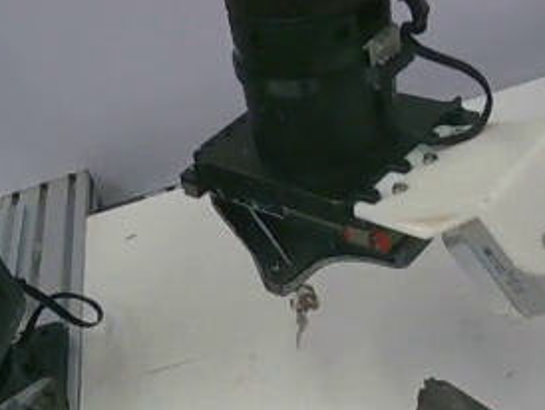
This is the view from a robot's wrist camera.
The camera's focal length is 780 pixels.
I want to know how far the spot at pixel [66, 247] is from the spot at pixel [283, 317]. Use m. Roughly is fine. 0.23 metres
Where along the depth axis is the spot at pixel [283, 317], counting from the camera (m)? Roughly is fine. I'd estimate 0.53 metres.
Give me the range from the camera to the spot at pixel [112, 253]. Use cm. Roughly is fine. Roughly 64 centimetres.
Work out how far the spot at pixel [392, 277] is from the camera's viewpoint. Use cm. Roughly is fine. Somewhere near 54 centimetres.
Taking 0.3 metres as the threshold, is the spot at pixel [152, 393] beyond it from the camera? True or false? True
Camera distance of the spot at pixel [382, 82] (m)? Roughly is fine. 0.28 metres, roughly.
